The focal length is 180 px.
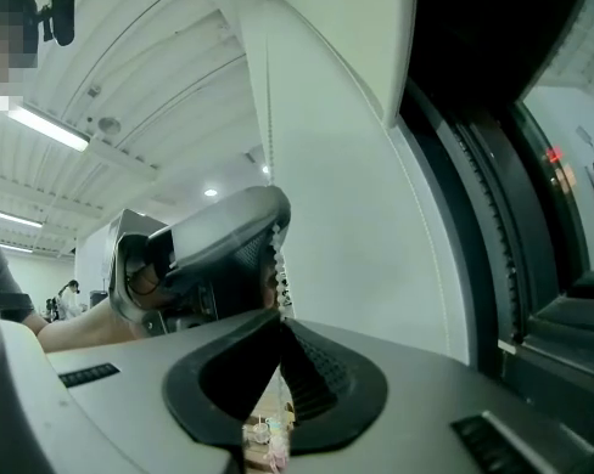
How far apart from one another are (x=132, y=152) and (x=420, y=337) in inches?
100.86

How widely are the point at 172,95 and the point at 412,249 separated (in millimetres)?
1837

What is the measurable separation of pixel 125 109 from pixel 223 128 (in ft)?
3.087

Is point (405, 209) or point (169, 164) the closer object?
point (405, 209)

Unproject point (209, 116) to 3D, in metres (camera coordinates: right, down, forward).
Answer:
(-0.798, -1.129, 1.393)

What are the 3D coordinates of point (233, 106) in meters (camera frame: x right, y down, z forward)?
(-0.563, -1.185, 1.369)

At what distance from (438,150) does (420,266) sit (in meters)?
0.170

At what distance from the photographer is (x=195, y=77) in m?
0.980

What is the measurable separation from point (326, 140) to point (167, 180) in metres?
2.286

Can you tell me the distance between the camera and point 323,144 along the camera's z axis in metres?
0.292

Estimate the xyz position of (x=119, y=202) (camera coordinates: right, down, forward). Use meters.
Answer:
(-2.588, -0.477, 1.977)

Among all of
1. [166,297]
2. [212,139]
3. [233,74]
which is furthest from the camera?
[212,139]

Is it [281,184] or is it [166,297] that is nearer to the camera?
[166,297]

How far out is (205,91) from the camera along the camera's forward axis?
1.134 metres

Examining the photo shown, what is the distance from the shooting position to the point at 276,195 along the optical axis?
0.116 m

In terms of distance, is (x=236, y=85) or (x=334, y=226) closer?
(x=334, y=226)

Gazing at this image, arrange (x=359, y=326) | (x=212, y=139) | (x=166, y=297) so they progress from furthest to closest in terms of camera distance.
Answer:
1. (x=212, y=139)
2. (x=359, y=326)
3. (x=166, y=297)

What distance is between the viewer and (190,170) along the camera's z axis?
1797 mm

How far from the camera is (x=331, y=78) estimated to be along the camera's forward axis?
0.303m

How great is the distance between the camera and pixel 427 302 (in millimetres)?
217

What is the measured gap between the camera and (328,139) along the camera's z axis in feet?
0.953

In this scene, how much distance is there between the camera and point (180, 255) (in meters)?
0.114

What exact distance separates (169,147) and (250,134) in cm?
93.0
